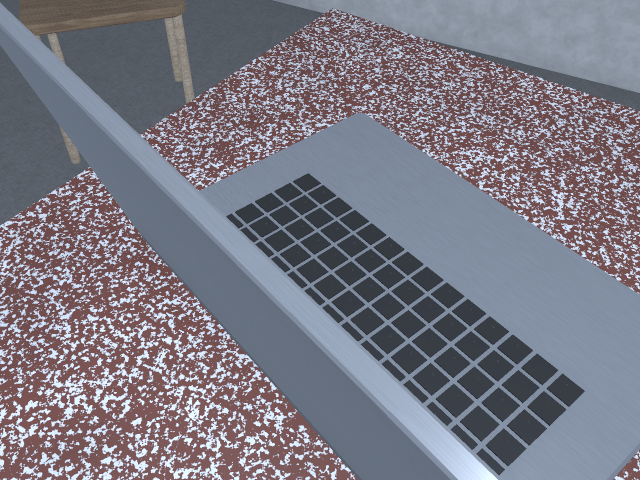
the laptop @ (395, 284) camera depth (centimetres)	43.9
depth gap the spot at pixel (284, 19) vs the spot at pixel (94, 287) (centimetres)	220.4
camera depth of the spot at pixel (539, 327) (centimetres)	41.4
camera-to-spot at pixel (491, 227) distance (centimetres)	47.9
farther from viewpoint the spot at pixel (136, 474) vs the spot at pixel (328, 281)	spot at pixel (328, 281)
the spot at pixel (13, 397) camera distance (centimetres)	38.8
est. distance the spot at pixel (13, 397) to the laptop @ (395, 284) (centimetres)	25.4
